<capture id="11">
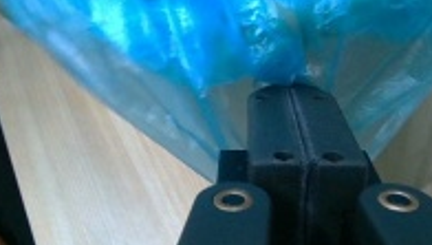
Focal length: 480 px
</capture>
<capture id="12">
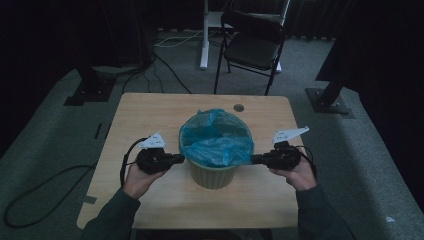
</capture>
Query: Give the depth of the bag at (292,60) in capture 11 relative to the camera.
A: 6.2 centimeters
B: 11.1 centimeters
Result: B
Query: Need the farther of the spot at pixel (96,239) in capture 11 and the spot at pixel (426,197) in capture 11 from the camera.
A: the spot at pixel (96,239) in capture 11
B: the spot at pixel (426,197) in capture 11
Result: A
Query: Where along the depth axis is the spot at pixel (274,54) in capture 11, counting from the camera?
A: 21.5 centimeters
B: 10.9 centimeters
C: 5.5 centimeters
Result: B
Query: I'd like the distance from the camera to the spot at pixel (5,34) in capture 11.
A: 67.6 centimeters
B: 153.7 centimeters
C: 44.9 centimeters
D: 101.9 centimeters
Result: C
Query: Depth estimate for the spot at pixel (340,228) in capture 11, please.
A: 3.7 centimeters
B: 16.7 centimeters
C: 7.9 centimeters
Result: C
